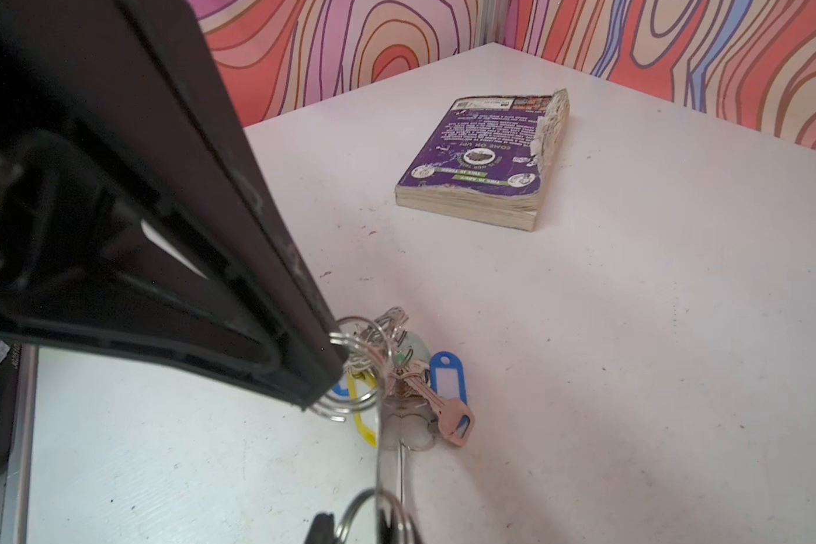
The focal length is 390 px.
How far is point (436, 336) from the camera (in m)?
0.282
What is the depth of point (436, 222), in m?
0.366
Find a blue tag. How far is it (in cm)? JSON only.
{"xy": [448, 380], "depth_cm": 24.9}
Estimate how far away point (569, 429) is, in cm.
22.9
